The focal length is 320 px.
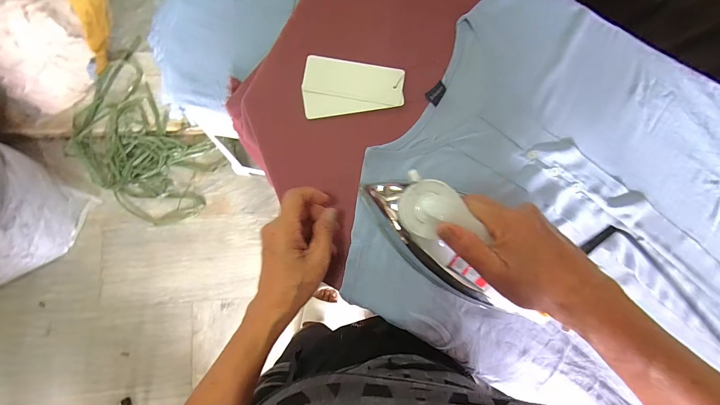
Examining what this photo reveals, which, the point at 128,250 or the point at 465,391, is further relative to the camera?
the point at 128,250

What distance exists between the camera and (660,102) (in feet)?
1.331

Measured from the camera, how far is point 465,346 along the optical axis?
382 mm

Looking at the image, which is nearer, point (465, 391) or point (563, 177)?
point (465, 391)

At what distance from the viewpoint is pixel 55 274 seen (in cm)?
106.3

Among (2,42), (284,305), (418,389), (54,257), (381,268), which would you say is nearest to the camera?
(418,389)

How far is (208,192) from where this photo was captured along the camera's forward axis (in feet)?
3.840

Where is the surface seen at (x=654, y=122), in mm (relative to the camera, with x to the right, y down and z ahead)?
(370, -100, 406)

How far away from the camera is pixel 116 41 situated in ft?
3.820

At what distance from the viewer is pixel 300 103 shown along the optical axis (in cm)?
39.0

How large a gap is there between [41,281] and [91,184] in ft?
1.120

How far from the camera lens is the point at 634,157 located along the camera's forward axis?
0.405 metres

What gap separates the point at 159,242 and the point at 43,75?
2.097 ft

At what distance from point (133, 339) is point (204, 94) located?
37.01 inches

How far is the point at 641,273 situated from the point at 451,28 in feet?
1.245

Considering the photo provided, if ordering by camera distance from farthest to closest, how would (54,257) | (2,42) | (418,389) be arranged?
1. (54,257)
2. (2,42)
3. (418,389)

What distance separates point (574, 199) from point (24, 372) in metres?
1.561

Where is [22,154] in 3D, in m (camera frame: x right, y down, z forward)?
(-1.102, -0.158, 1.056)

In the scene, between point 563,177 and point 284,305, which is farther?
point 563,177

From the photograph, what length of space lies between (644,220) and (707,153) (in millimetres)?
120

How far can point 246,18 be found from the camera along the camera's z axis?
0.621 meters

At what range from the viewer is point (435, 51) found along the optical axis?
0.406m

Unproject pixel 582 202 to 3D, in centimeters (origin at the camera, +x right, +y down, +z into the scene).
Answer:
(27.1, 0.0, 39.4)
